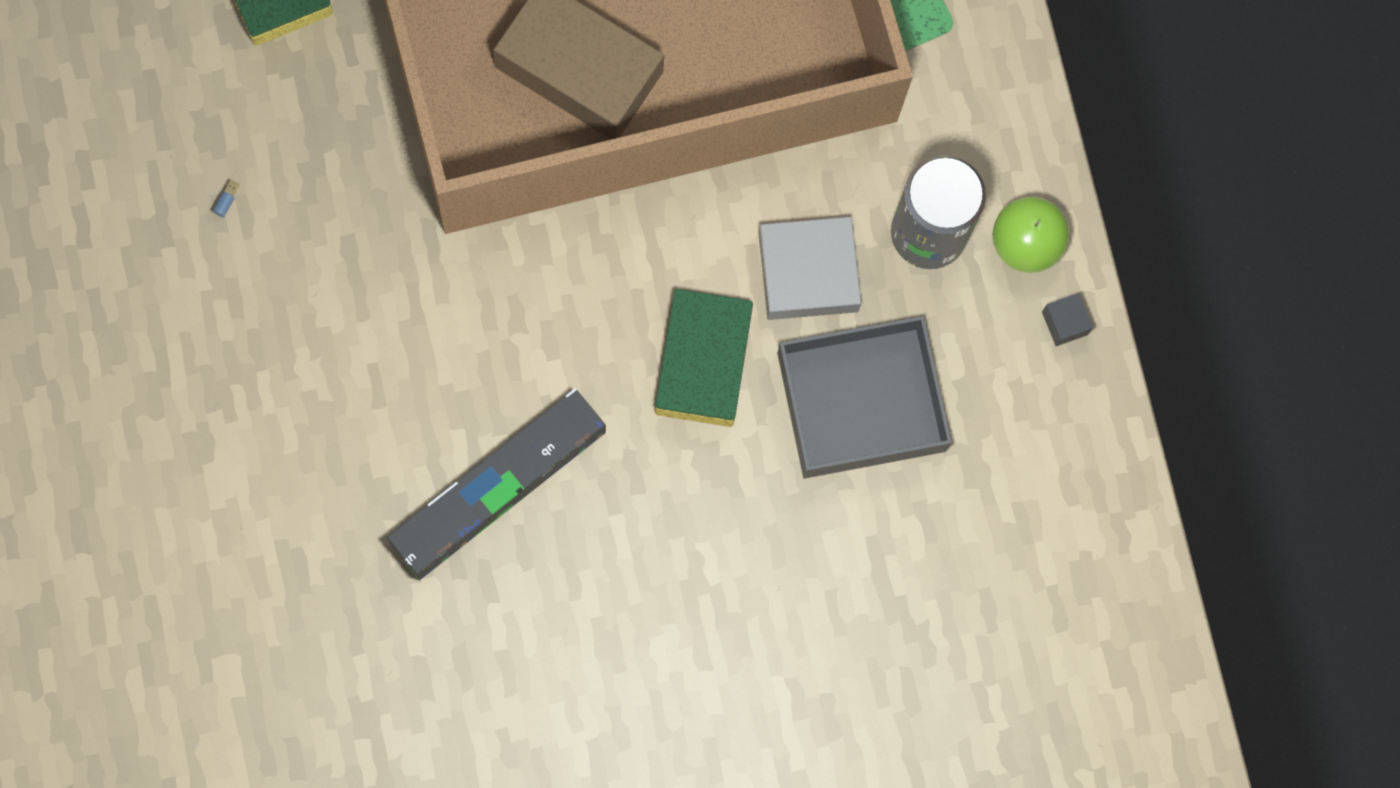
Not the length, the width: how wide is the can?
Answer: 0.2 feet
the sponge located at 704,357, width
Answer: 0.2 feet
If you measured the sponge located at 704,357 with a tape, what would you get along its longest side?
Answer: 0.4 feet
